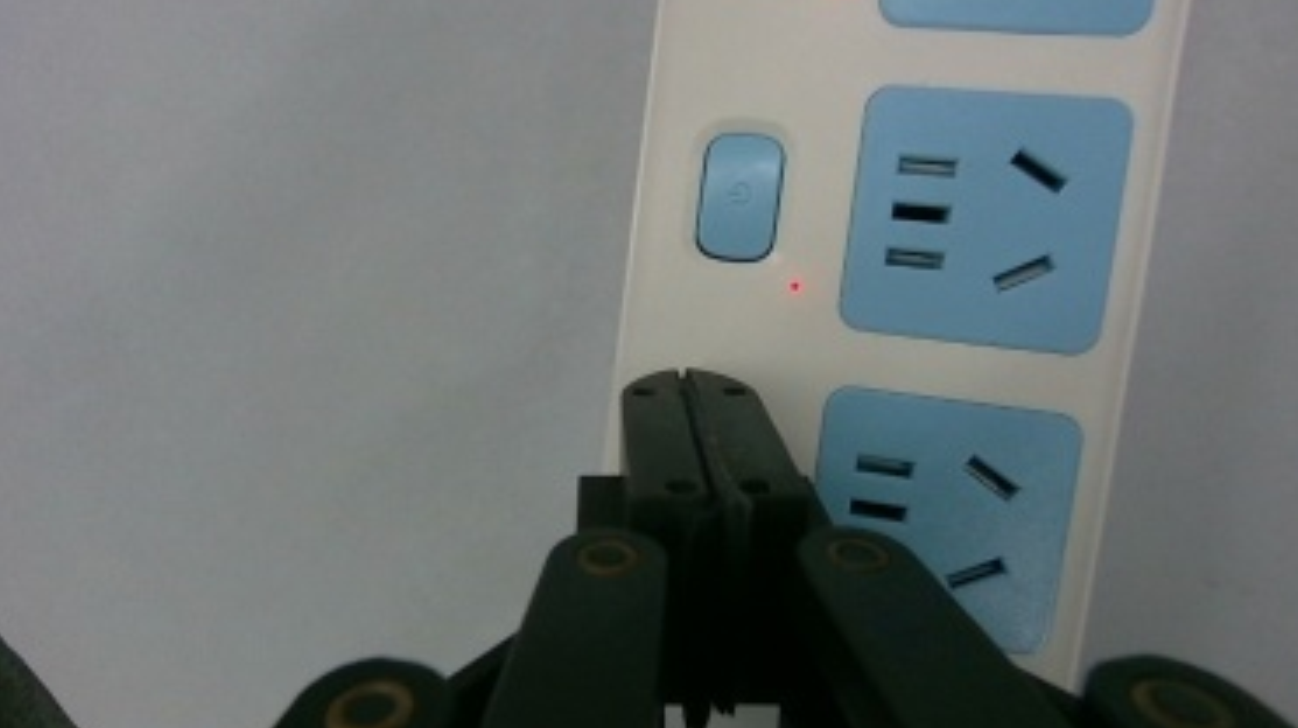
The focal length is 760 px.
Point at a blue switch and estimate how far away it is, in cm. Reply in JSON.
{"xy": [732, 225], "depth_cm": 11.1}
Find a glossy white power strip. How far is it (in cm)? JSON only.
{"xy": [778, 50], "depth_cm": 10.8}
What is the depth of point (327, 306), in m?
0.157
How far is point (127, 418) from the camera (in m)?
0.167
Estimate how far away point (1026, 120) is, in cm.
10.2
